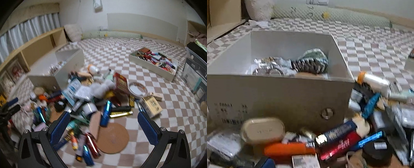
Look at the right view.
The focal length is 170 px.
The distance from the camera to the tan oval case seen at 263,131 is 248 mm.
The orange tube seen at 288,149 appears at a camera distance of 247 mm.
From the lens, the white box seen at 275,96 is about 267 mm away.
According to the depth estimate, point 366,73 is 451 mm from the camera.
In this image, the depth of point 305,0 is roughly 1248 mm.
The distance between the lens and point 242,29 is 909 mm.
